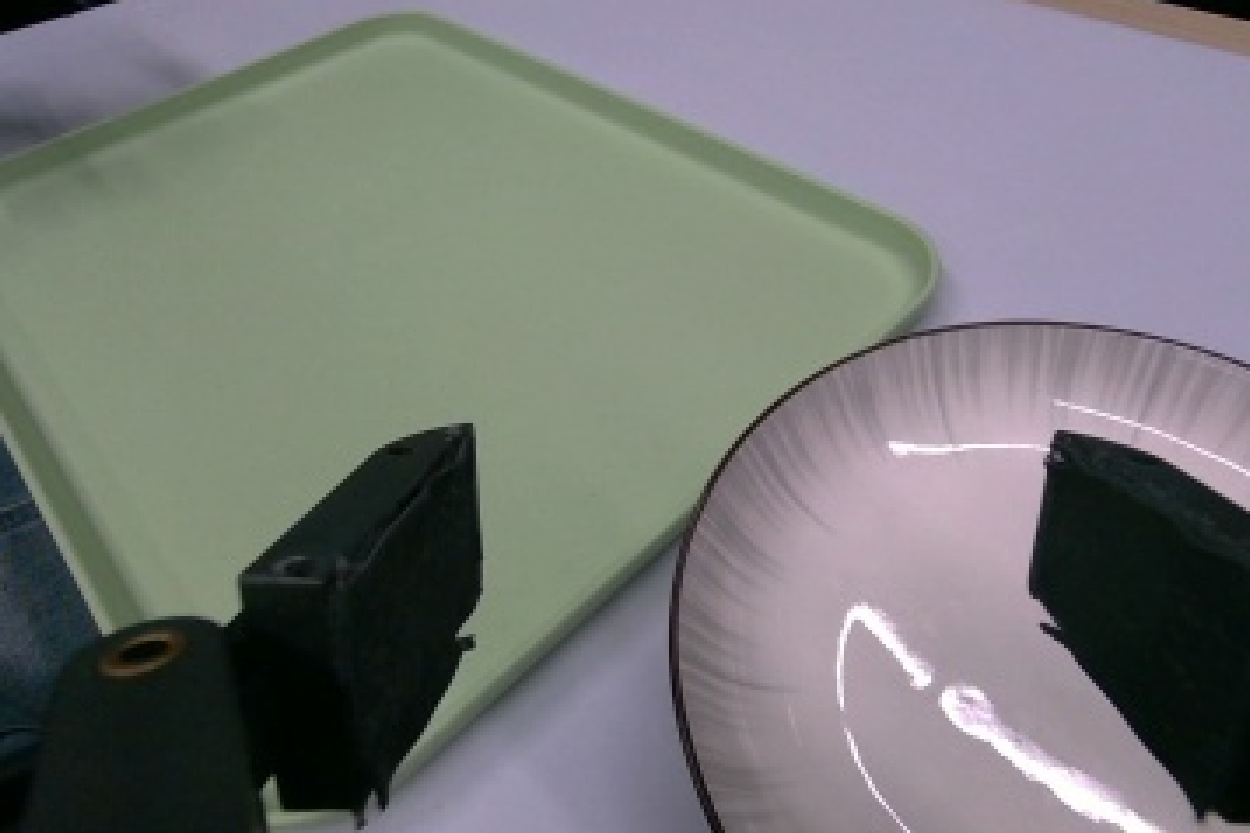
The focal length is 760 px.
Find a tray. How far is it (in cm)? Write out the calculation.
Position in the image: (379, 271)
Endpoints: (73, 575), (604, 92)
Size in pixels = √((604 - 73)² + (575 - 92)²) = 718 px
Physical size ≈ 27.9 cm
Distance from the camera = focal length × physical size / size in pixels = 760 × 27.9 / 718 = 29.5 cm
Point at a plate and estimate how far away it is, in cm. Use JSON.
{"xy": [992, 572], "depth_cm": 19.4}
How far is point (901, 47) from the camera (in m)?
0.389
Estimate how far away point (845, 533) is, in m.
0.200
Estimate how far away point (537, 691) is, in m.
0.186
